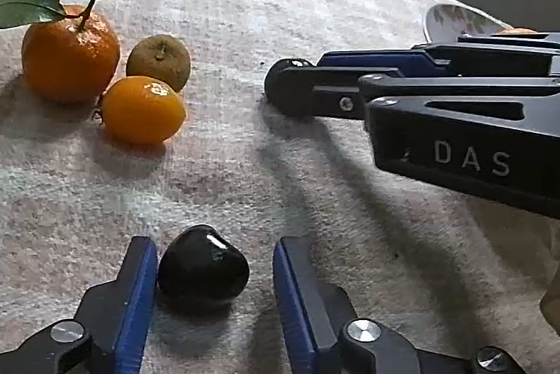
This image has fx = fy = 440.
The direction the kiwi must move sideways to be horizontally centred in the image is right.
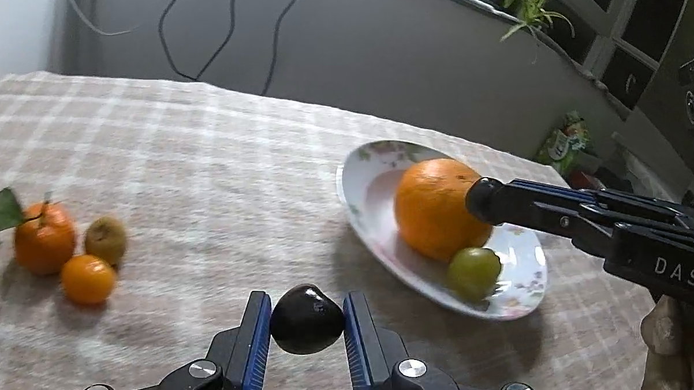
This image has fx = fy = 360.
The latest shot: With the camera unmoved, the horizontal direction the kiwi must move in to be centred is right.
